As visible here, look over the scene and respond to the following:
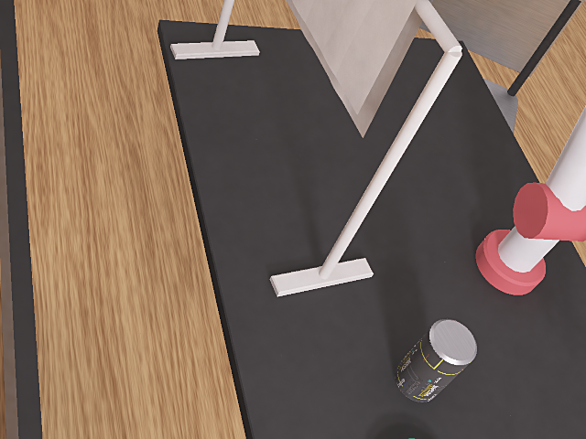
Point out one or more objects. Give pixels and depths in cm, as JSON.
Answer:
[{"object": "can", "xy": [436, 360], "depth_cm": 94.6}]

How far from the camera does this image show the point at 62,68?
97.90 inches

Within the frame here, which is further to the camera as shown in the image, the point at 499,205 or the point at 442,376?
the point at 499,205

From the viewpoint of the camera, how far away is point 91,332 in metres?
1.949

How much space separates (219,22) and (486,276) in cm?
62.0

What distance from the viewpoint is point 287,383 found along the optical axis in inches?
38.86

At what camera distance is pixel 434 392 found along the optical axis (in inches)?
39.47

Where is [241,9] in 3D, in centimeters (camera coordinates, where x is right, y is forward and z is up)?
(-20.4, 295.4, 82.9)

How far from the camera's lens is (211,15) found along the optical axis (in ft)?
9.447

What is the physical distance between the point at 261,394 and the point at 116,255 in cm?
123.8

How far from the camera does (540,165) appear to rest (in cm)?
290.7

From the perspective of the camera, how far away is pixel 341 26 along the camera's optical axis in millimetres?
934

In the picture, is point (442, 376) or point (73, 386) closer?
point (442, 376)

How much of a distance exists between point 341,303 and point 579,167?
384mm

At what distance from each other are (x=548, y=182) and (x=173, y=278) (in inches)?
50.02

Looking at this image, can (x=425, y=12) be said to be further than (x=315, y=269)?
No

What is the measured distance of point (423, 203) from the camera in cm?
126.4

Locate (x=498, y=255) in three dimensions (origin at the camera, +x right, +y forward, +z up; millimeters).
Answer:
(327, 1192, -58)
